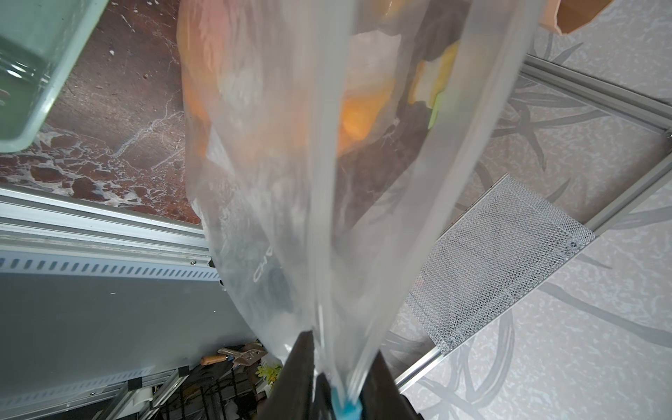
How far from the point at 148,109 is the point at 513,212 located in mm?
704

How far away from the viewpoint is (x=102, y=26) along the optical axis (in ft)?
0.720

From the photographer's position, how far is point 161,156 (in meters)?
0.317

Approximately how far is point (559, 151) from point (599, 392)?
463 mm

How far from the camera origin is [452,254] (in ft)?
2.022

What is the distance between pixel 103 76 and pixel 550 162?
815mm

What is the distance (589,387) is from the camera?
445mm

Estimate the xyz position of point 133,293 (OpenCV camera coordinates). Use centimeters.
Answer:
(-37.5, 14.8, 43.8)

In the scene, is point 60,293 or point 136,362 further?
point 136,362

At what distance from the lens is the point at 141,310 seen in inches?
18.76

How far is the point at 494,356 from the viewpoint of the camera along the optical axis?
0.528m

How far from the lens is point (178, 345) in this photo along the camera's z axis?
0.629 m

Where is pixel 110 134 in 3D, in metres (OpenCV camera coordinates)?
(-0.261, -0.081, 0.273)

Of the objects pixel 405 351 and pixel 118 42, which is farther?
pixel 405 351

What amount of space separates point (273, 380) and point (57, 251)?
0.693 m

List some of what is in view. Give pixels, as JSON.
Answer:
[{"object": "zipper", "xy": [345, 408]}]

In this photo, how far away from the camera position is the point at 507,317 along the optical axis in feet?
1.748
